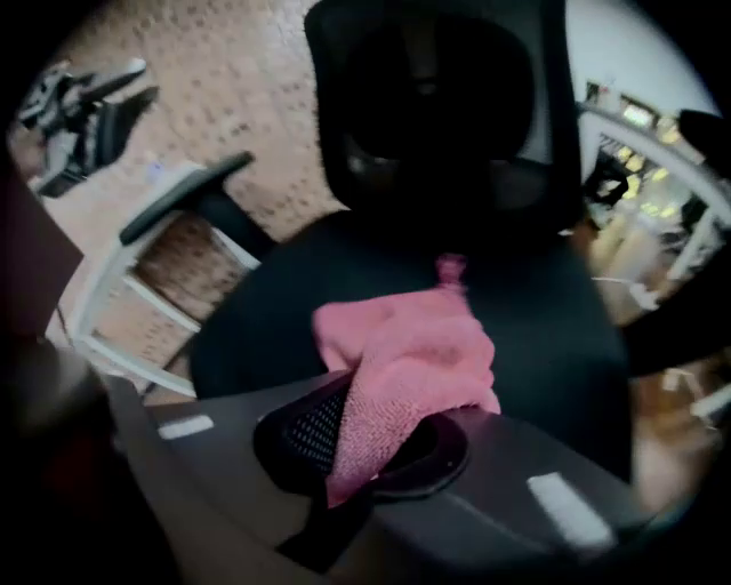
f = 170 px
Question: Which would the camera see as farther away: the surface at (327, 205) or the surface at (311, 170)?
Answer: The surface at (327, 205).

Question: Which would the camera see as farther away: the surface at (275, 145) or the surface at (221, 278)?
Answer: The surface at (221, 278).

Question: how far between the surface at (217, 261) and the surface at (311, 170)
[inches]
Answer: About 31.6 inches.

